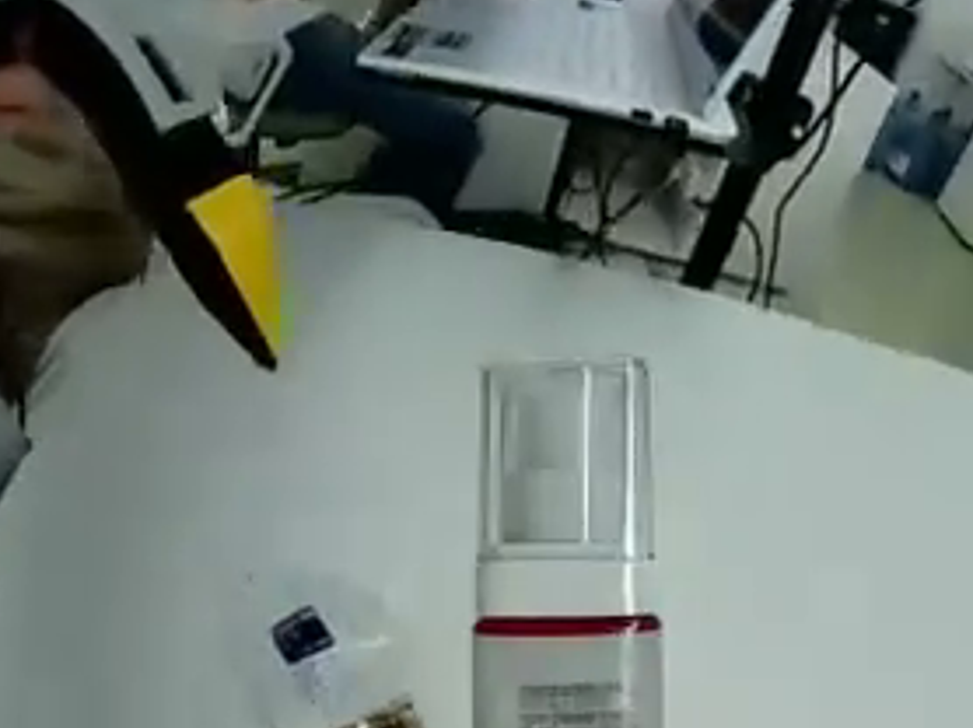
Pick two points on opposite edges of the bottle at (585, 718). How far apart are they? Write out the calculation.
Actual size ≈ 2.7 cm
Opposite edges: (473, 722), (659, 717)
Apparent size = sqrt((659 - 473)^2 + (722 - 717)^2) = 186 px
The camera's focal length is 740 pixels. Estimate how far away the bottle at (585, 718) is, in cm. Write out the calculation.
Distance = focal length * actual size / apparent size = 740 * 2.7 / 186 = 10.7 cm
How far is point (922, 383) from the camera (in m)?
0.56
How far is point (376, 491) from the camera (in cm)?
34.4
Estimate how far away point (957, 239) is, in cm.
309.6
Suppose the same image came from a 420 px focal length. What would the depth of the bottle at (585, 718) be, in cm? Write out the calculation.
Distance = focal length * actual size / apparent size = 420 * 2.7 / 186 = 6.1 cm
